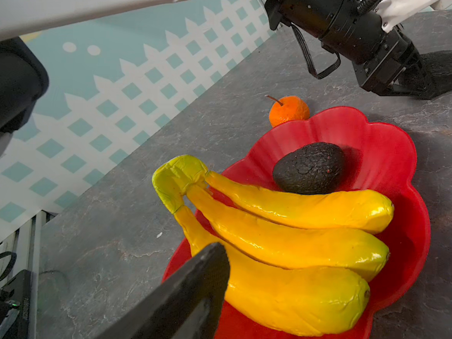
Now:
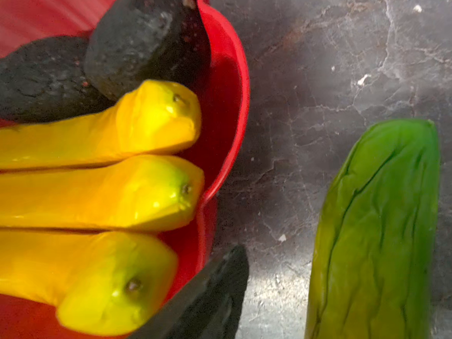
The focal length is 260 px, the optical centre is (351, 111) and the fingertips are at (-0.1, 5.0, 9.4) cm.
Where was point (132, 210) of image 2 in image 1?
[350, 257]
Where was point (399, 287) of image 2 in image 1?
out of view
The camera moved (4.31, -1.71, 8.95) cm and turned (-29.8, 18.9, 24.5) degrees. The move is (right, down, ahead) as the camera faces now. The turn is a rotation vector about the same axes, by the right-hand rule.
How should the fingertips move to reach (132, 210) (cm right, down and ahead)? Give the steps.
In image 1: (350, 257)
Lens distortion: small
Without the rotation = (350, 257) rotated by (29.8, -18.9, -24.5) degrees = (296, 119)
Parallax in x = 296 - 132 = 164 px
Pixels from centre = 296 - 351 = -55 px
Depth = (focal length · move right - pixels from centre · move ahead) / parallax = (260 · 4.31 - (-55) · 8.95) / 164 = (1120.6 - (-492.25)) / 164 = 1612.85 / 164 = 9.8 cm
Right of the camera ≈ -8.3 cm
Down from the camera ≈ 3.5 cm
From the fingertips = (right, down, depth) - fingertips = (-8.3, 3.5, 9.8) - (-0.1, 5.0, 9.4) = (-8.2, -1.5, 0.4) cm
Between the fingers? no
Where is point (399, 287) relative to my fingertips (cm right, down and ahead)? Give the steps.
In image 1: out of view, so can't triangulate
Depth ≈ 9.1 cm
Right of the camera ≈ 1.7 cm
Down from the camera ≈ 5.8 cm
From the fingertips = (right, down, depth) - fingertips = (1.7, 5.8, 9.1) - (-0.1, 5.0, 9.4) = (1.8, 0.8, -0.3) cm
Between the fingers? yes
